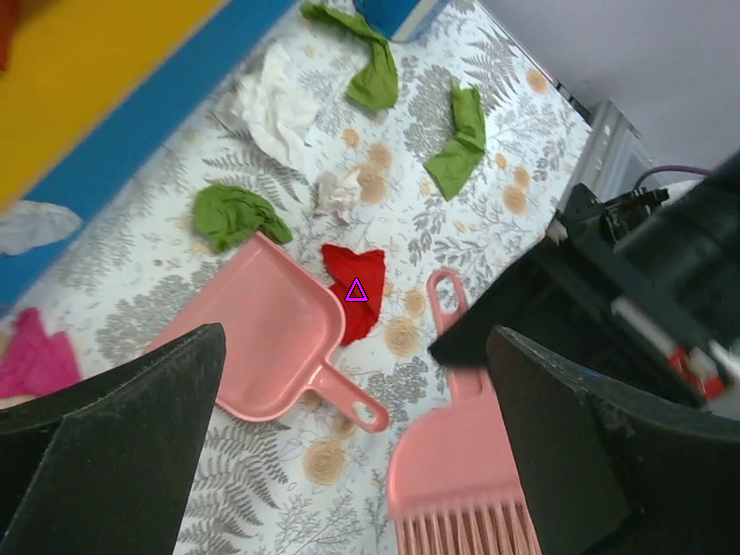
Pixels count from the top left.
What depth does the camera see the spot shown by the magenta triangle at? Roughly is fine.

The picture puts the spot shown by the magenta triangle at a depth of 454 millimetres.

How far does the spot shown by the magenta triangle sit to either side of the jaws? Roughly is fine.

The left/right gap between the gripper fingers and the spot shown by the magenta triangle measures 4 millimetres left.

